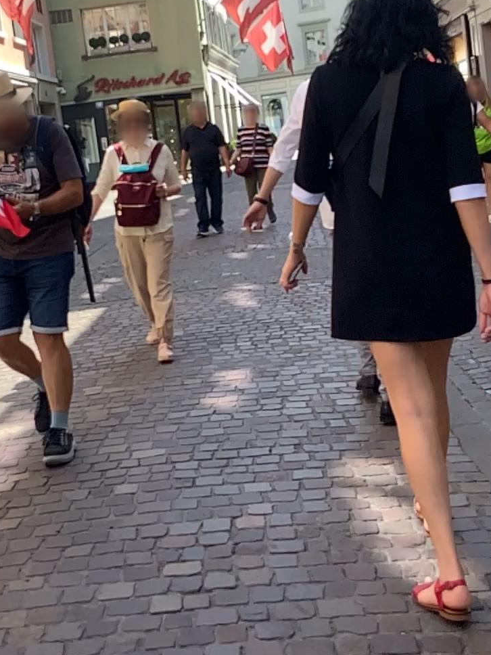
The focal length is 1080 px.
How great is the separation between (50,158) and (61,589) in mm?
1881

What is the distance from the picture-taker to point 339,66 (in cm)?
297

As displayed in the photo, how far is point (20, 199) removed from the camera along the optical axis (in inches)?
168

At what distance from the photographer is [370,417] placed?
4.64 meters

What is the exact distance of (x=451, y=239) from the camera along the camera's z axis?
9.49 ft

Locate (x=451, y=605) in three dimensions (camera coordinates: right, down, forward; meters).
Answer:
(0.52, 0.69, 2.82)

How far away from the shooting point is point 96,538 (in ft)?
11.8

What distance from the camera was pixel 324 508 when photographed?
12.1 feet

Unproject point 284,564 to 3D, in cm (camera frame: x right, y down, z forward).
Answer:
(11, 69, 327)

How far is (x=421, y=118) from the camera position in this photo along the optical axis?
112 inches

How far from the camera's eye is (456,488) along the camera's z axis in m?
3.76

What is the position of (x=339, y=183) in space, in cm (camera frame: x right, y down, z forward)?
(26, -39, 292)

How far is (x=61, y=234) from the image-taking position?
452 centimetres
